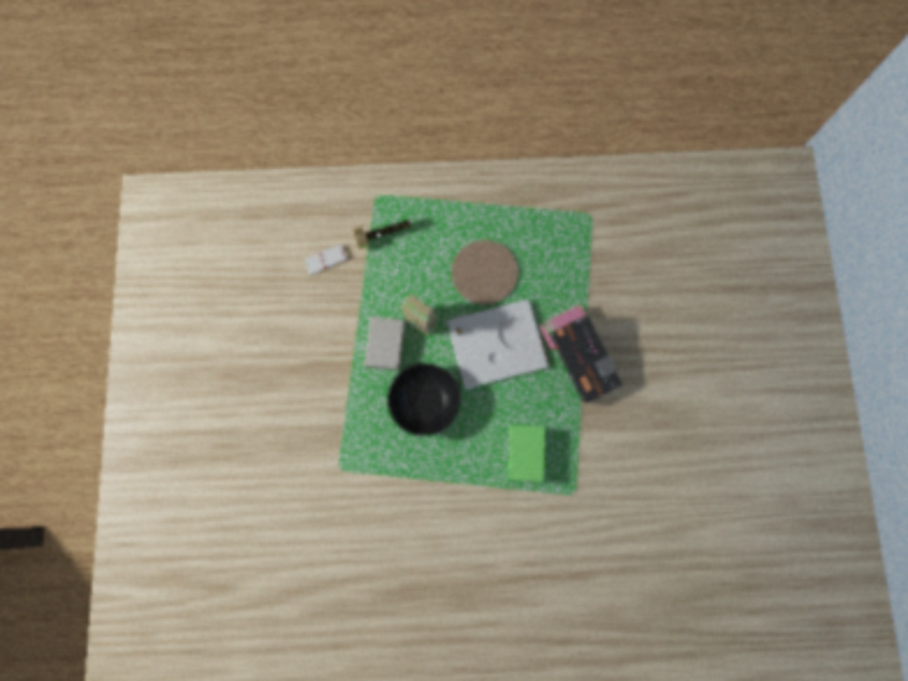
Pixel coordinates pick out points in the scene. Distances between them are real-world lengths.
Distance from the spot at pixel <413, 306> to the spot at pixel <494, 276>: 5 in
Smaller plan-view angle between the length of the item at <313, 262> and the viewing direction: 71°
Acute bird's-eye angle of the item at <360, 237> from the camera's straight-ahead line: 77°
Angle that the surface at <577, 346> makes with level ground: 13°
